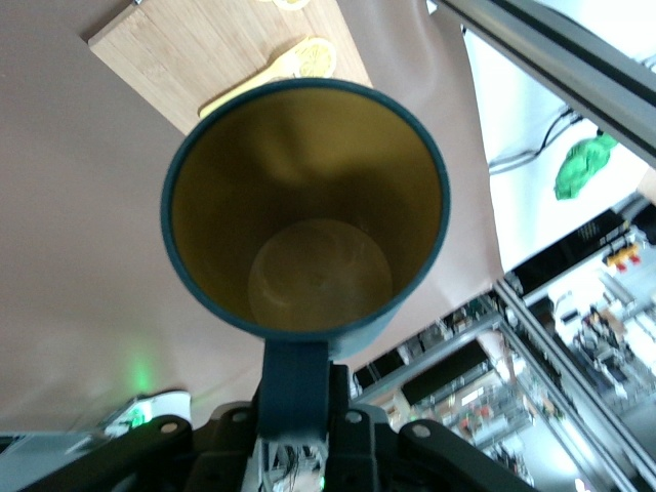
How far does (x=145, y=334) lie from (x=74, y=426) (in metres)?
0.399

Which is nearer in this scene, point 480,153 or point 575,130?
point 480,153

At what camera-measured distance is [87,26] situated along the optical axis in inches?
15.05

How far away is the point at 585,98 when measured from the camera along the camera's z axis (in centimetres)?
34.0

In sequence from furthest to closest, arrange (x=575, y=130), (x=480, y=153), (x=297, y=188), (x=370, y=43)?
(x=575, y=130)
(x=480, y=153)
(x=370, y=43)
(x=297, y=188)

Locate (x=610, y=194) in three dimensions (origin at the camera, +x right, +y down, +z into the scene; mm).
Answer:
(932, -187, 1314)

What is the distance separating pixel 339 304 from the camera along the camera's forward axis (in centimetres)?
19.4

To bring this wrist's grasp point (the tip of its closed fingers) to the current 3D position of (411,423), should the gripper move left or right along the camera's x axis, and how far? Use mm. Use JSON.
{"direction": "right", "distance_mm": 33}

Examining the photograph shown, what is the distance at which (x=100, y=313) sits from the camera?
2.296 ft

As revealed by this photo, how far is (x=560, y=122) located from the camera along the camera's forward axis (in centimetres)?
85.5

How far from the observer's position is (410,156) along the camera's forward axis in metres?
0.126

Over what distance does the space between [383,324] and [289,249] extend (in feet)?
0.297

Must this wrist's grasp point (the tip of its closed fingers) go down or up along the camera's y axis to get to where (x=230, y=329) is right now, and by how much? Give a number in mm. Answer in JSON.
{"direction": "down", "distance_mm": 123}

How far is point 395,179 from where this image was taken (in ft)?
0.470

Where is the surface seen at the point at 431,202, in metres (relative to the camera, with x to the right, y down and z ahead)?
(0.031, -0.015, 0.124)

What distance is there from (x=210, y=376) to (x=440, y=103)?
88.2 cm

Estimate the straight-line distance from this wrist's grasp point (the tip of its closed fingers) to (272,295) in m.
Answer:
0.055

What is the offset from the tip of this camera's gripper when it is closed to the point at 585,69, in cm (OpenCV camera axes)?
(22.7, -21.6, 17.0)

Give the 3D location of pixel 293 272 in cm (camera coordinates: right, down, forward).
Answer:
(-1.9, 1.1, 20.1)

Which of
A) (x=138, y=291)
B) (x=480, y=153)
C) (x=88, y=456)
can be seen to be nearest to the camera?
(x=88, y=456)

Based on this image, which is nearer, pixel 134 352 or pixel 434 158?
pixel 434 158

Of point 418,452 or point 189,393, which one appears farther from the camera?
point 189,393

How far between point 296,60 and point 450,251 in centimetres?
78.5

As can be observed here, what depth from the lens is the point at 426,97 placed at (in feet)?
2.083

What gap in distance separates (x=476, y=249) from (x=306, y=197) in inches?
43.04

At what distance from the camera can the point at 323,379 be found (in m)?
0.109

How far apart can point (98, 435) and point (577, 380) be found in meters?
1.485
